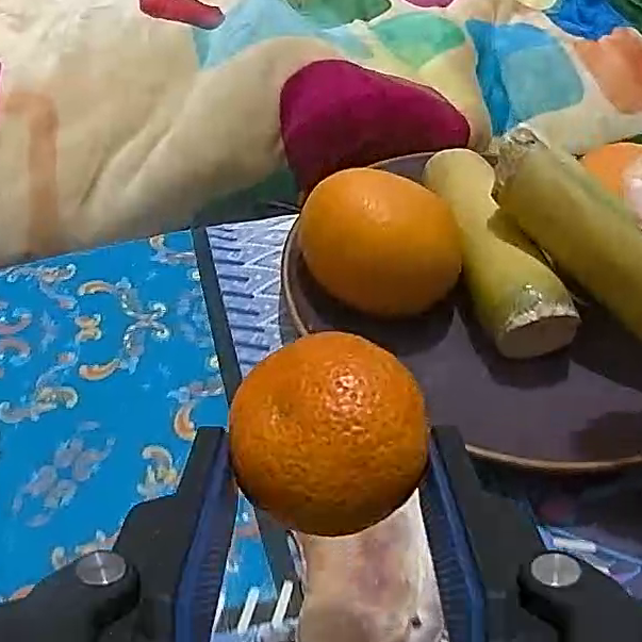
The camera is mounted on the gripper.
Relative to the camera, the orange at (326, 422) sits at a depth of 0.102 m.
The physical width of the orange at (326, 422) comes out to 0.033 m.
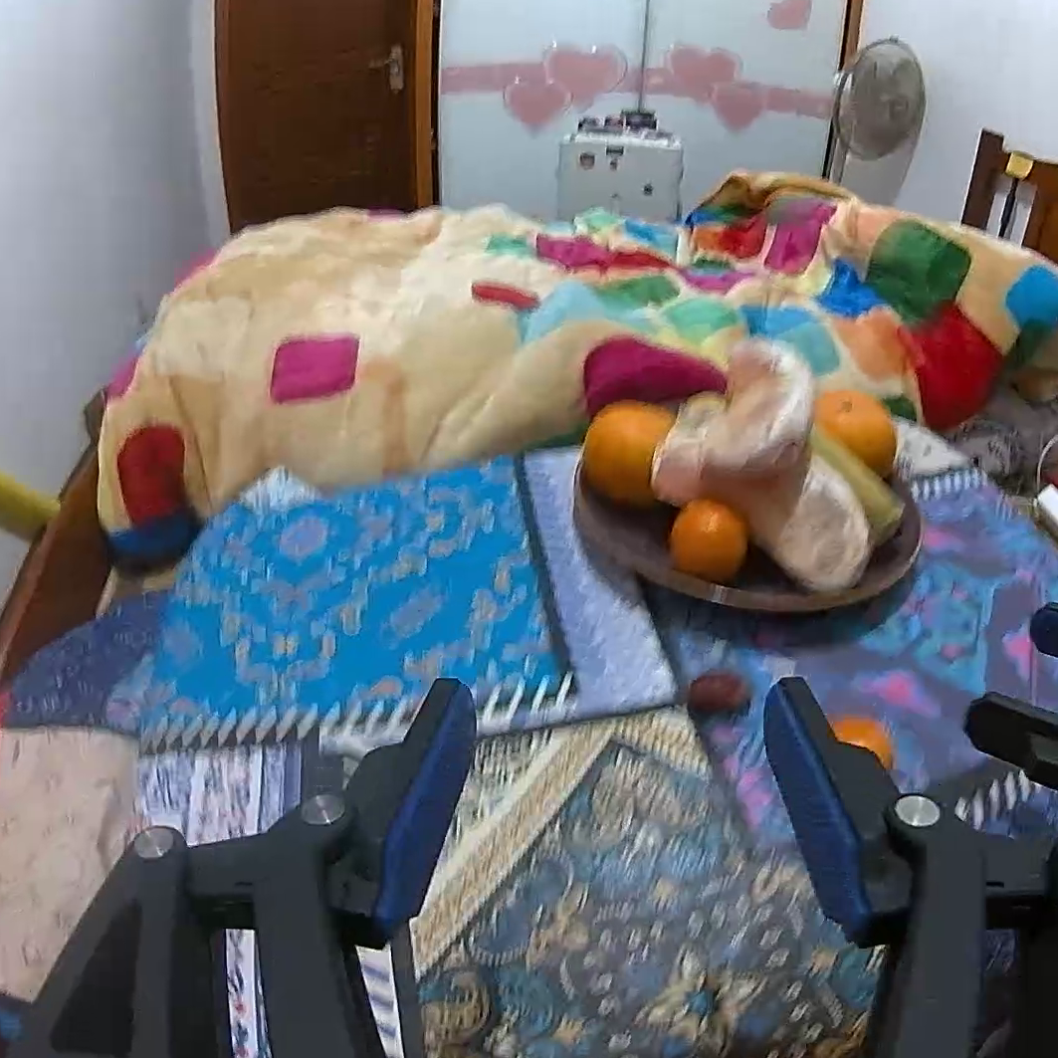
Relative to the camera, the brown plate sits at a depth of 0.305 m.
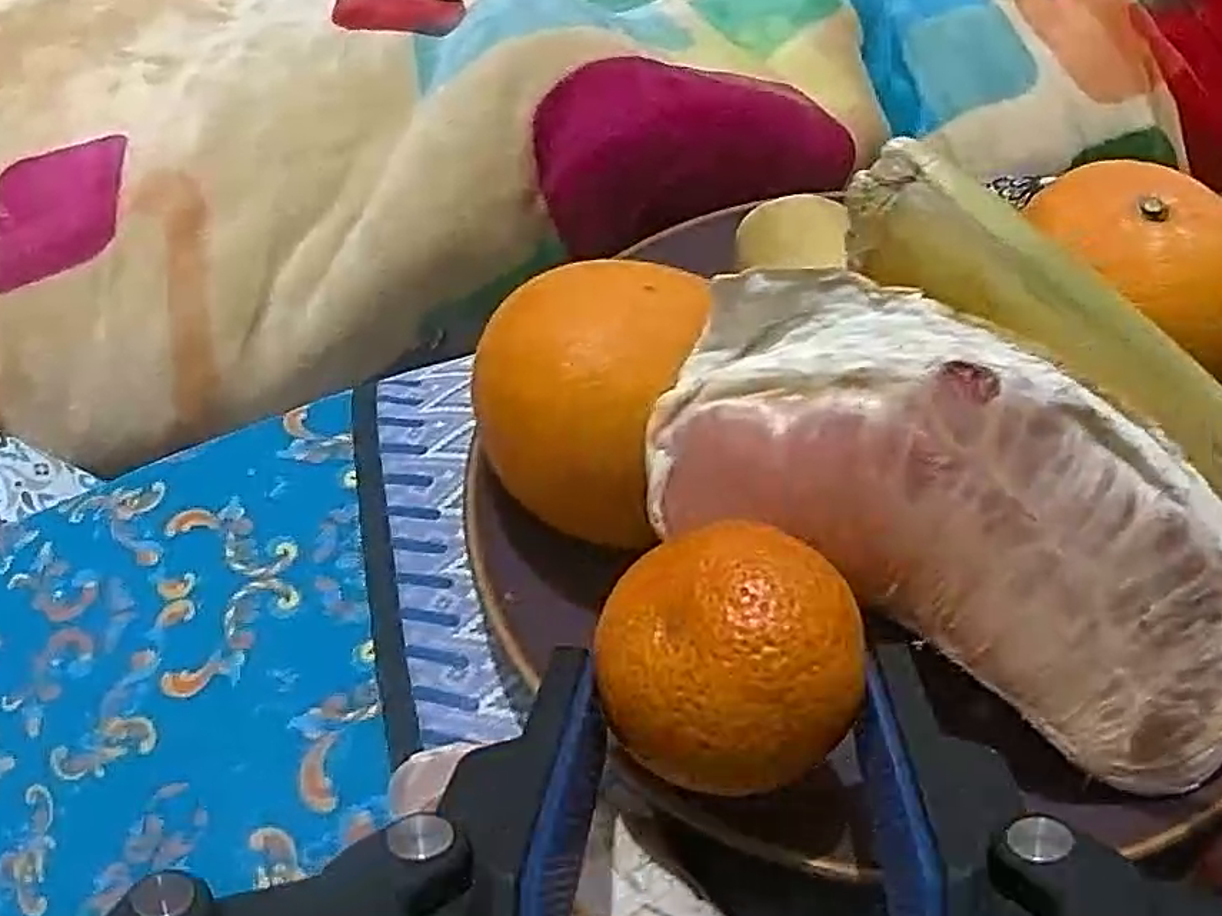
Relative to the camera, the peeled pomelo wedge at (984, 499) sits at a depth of 0.127 m.
